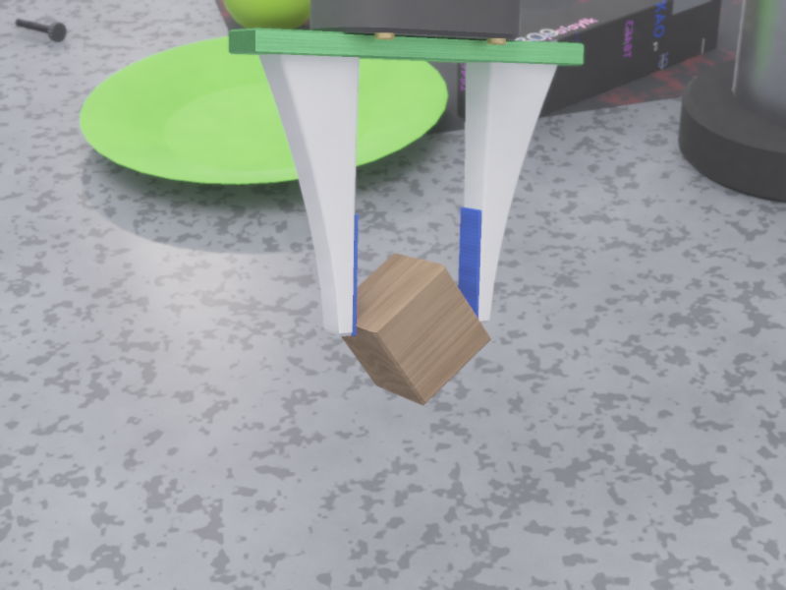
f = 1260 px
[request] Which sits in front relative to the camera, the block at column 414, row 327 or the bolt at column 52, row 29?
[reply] The block.
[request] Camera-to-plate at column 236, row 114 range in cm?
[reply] Roughly 78.2 cm from the viewpoint.
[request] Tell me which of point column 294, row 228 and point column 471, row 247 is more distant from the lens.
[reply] Point column 294, row 228, it's more distant.
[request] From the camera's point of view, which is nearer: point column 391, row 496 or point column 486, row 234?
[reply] That would be point column 486, row 234.
